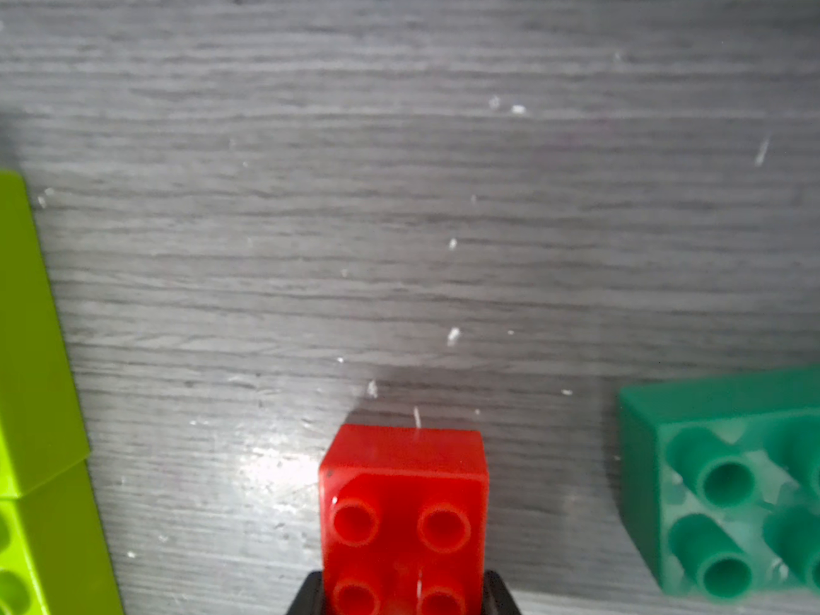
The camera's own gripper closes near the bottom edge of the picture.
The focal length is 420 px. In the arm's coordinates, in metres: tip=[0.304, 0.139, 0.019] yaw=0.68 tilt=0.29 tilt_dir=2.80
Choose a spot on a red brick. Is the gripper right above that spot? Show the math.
Red brick: at (405, 491)
Going straight down, the gripper lands at: (410, 591)
Error right in the image ≈ 0.000 m
Error up in the image ≈ 0.029 m
Image right, in the arm's axes = (cos(yaw), sin(yaw)) = (cos(0.68), sin(0.68)) = (0.778, 0.629)
Image up, in the arm's axes = (-sin(yaw), cos(yaw)) = (-0.629, 0.778)
Move = error right × image right + error up × image up = 0.000 × (0.778, 0.629) + 0.029 × (-0.629, 0.778) = (-0.018, 0.023) m
Target = tip + move = (0.304, 0.139) + (-0.018, 0.023) = (0.286, 0.162) m
Distance to move = √((-0.018)² + 0.023²) = 0.029 m
Lined up (within 0.02 m)? 0.029 ≥ 0.02, so no
